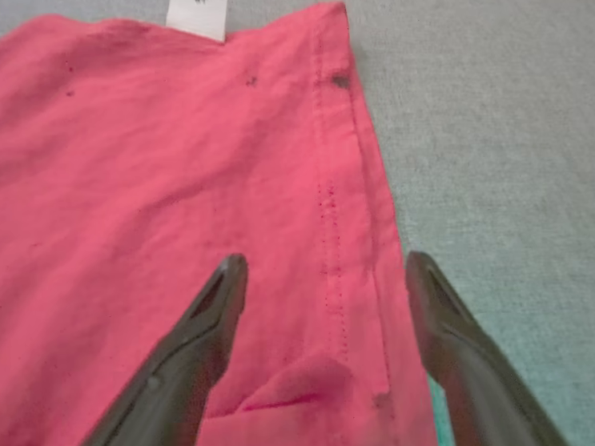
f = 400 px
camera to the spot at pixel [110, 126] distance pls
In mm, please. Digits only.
174
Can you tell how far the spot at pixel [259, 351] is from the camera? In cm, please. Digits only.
12.6
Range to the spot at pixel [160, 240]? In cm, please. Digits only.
14.5
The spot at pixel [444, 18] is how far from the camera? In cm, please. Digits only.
21.3
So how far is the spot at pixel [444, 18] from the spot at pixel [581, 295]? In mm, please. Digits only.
161
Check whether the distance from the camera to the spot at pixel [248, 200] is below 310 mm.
Yes.
